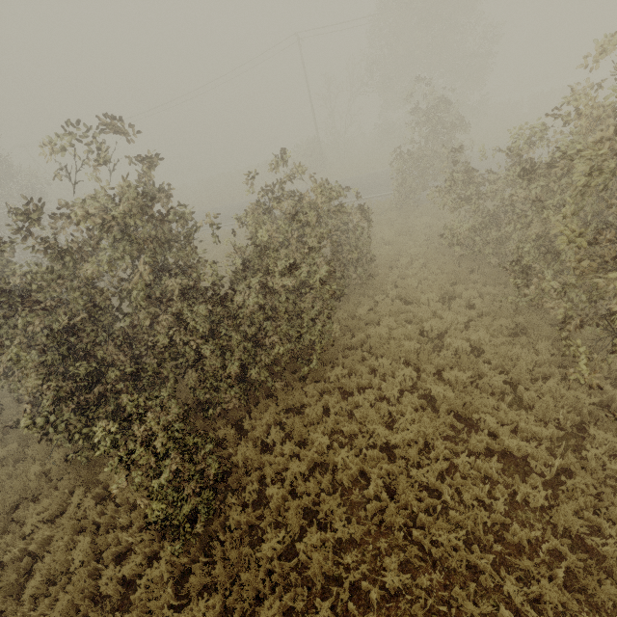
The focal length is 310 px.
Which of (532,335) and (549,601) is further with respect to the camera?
(532,335)

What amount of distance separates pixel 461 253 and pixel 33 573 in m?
14.9

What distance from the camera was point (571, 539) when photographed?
16.9 ft

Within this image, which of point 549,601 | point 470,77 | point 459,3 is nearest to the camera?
point 549,601

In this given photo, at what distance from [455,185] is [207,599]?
12904 millimetres

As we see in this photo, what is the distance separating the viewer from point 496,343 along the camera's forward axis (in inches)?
334

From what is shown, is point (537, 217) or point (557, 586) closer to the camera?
point (557, 586)

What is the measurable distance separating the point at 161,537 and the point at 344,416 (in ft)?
16.3

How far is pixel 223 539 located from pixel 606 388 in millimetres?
8718

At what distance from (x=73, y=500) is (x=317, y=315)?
783 centimetres

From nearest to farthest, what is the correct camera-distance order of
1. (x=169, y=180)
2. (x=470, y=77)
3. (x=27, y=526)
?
(x=27, y=526) < (x=470, y=77) < (x=169, y=180)

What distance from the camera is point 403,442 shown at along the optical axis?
690 centimetres

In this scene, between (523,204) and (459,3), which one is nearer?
(523,204)

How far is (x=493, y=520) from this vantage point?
554 cm

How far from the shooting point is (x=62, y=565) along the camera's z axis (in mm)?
6566

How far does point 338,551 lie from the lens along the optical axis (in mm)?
5816

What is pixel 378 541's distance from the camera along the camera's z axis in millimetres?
5801

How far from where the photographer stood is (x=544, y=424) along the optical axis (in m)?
6.69

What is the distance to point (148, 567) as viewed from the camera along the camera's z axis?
254 inches

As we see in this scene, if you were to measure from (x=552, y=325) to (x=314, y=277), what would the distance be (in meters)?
7.08

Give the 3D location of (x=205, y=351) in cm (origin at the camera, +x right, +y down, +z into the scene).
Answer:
(-238, 100, 716)
